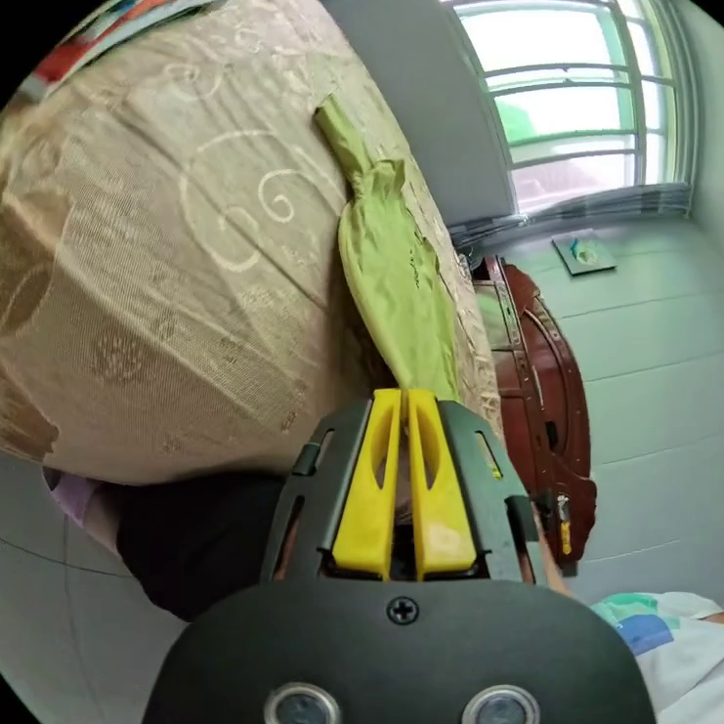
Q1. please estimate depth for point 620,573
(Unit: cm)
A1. 98.3

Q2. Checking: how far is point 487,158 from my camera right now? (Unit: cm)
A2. 239.1

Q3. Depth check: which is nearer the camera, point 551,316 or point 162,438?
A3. point 162,438

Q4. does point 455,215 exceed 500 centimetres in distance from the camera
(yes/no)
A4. no

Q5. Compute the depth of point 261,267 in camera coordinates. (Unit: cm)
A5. 31.1

